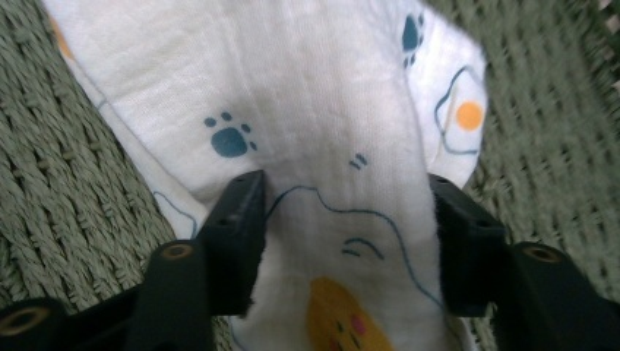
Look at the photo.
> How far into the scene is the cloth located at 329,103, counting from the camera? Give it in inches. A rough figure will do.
Around 3 in.
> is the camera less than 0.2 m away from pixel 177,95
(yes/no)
Yes.
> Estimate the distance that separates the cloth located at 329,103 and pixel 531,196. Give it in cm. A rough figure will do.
Around 11 cm.
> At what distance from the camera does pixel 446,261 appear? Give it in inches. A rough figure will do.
Around 3 in.
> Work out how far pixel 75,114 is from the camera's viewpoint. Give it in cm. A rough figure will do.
Around 13 cm.
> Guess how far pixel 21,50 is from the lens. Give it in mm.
Around 127 mm.
